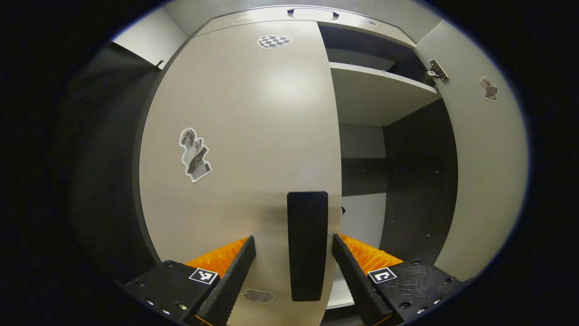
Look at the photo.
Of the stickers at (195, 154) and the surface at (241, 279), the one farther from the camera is the stickers at (195, 154).
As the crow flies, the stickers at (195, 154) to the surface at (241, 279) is 0.138 m.
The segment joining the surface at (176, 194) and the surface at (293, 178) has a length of 0.132 m.
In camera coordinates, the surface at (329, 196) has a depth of 0.141 m.
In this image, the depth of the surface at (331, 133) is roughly 0.145 m.
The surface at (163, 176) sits 0.144 m from the camera.
